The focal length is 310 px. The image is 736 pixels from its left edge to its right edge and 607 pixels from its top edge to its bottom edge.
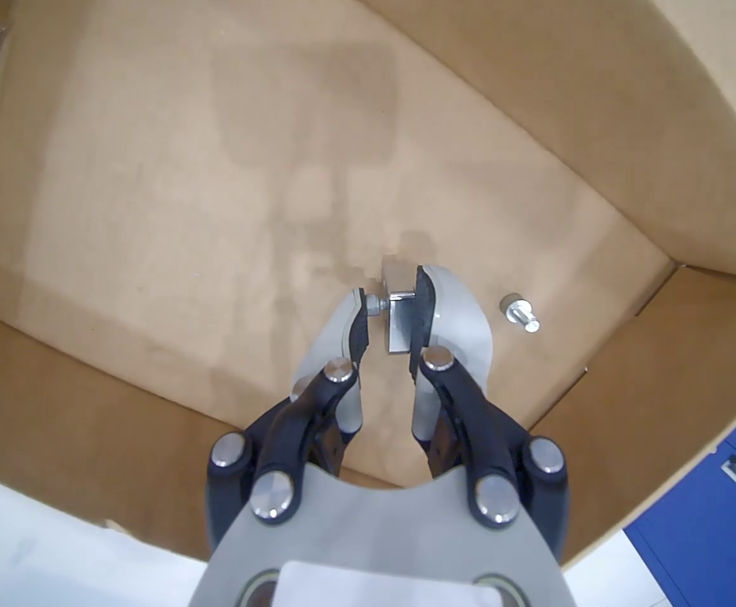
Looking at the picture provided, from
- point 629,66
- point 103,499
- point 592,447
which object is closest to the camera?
point 629,66

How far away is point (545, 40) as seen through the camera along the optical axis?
76 millimetres

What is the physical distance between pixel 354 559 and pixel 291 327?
10.6 cm

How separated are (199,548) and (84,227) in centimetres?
14.1

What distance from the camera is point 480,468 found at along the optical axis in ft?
0.20

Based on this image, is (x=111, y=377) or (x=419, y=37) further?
(x=111, y=377)

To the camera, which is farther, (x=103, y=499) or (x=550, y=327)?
(x=550, y=327)

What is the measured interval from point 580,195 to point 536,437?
0.11 meters

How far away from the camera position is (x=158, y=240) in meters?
0.13

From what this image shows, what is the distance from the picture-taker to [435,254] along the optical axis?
0.14 meters

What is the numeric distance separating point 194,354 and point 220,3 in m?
0.14

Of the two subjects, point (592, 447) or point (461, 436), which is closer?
point (461, 436)

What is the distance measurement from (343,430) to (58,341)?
0.16 m

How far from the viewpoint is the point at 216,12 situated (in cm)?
9.7

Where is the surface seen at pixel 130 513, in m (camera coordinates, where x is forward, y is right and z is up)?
(0.117, -0.093, -0.083)

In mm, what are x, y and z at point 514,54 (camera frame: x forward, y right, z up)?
(87, 46, 78)

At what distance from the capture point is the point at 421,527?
2.20 inches

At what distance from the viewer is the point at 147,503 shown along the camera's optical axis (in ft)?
0.40

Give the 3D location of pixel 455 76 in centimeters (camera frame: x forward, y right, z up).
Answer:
(10.9, 3.4, 8.7)

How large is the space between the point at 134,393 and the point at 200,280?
7.3 cm

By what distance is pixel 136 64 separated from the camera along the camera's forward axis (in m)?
0.10

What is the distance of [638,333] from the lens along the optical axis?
0.487 ft

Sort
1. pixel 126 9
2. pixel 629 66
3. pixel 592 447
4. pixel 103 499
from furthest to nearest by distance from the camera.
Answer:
pixel 592 447, pixel 103 499, pixel 126 9, pixel 629 66
